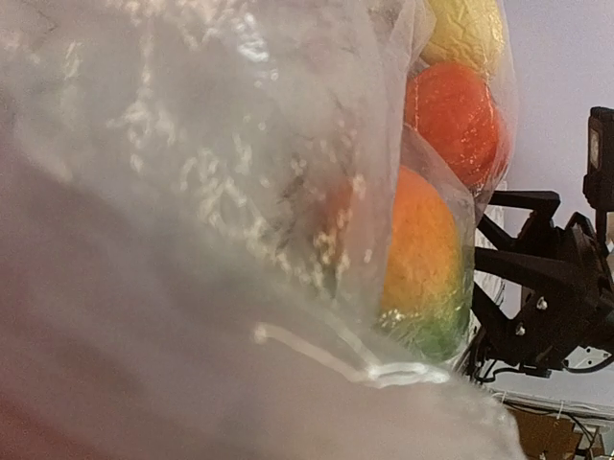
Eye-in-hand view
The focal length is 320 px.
In the photo, does the cream-yellow fruit at pixel 467,35 appear to the left of the hand?
A: No B: Yes
A
Checking: how far is the orange toy fruit at pixel 451,109 from my camera right now?
A: 32 cm B: 59 cm C: 17 cm
C
How far must you still advance to be level with the cream-yellow fruit at pixel 467,35?
A: 30 cm B: 14 cm C: 3 cm D: 7 cm
B
Relative to the gripper, how far over to the left or right is the orange toy fruit at pixel 451,109?
A: right by 8 cm B: left by 8 cm
A
